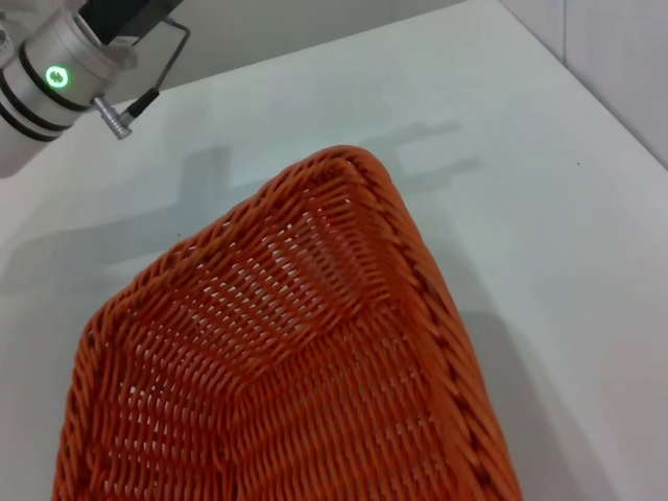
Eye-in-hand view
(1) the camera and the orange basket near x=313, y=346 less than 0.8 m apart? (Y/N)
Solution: Y
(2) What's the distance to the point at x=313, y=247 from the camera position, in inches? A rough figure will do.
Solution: 15 in
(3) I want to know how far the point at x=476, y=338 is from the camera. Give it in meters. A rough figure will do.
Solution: 0.39 m
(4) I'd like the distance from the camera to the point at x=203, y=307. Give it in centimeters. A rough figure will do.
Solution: 39 cm
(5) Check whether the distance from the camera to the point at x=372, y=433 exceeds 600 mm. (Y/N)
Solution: N
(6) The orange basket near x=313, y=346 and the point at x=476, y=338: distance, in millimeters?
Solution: 105 mm
